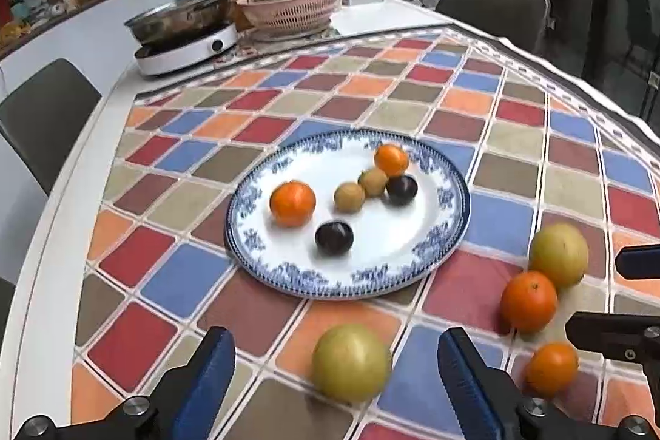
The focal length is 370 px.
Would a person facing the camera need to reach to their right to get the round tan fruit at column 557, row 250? No.
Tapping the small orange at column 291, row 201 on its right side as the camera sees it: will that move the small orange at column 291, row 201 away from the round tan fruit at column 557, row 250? Yes.
